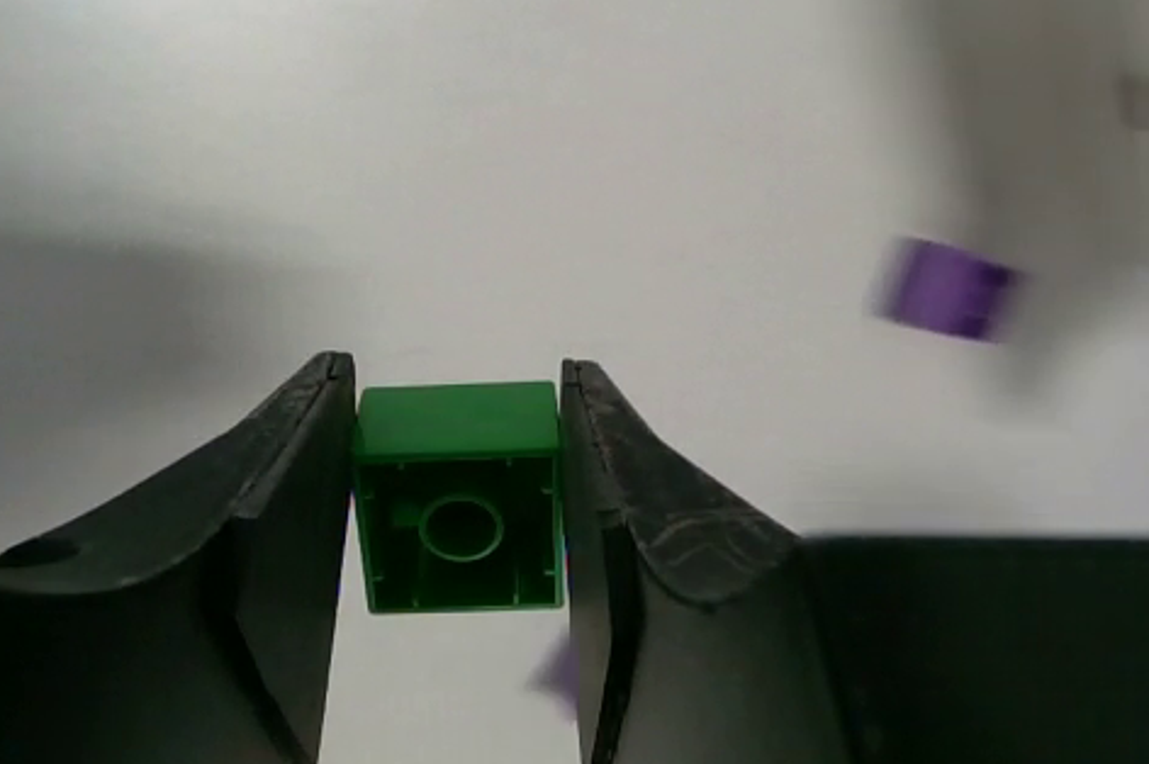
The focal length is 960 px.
If y counts upward from the bottom of the image, does min(y of the green lego at <454, 458>, y of the small purple plastic brick at <953, 293>) equal the y of the green lego at <454, 458>? Answer in JSON. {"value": "yes"}
If you traced a finger across the picture starting from its right side, would it hit the small purple plastic brick at <953, 293> after the green lego at <454, 458>? Answer in JSON. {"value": "no"}
If you listed the objects in the order a Hebrew reader scans a line, which comes first, the small purple plastic brick at <953, 293> or the green lego at <454, 458>? Answer in JSON. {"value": "the small purple plastic brick"}
If the arm drove the camera straight at either of the green lego at <454, 458> or the small purple plastic brick at <953, 293> at the same speed, which would leave more time to stop before impact? Answer in JSON. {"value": "the small purple plastic brick"}
